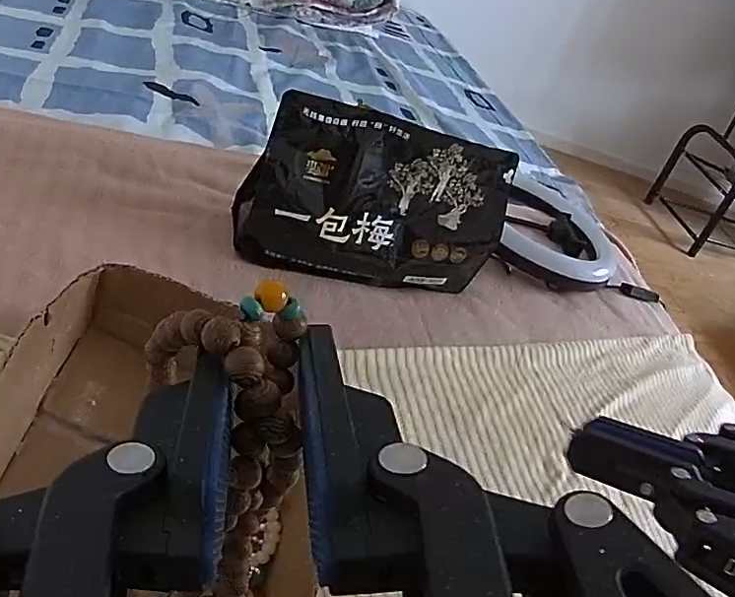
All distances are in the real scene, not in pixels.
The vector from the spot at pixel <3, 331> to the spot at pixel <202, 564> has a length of 35.2 centimetres.
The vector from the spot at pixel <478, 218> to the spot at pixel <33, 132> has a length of 43.1 centimetres.
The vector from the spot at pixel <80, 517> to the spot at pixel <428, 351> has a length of 45.3 centimetres.
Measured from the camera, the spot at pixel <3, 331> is 34.9 centimetres away.
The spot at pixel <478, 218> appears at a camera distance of 55.2 centimetres.
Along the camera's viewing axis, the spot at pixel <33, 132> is 50.3 centimetres out.
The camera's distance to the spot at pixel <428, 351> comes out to 51.1 centimetres.
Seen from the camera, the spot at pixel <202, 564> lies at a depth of 7.1 centimetres.
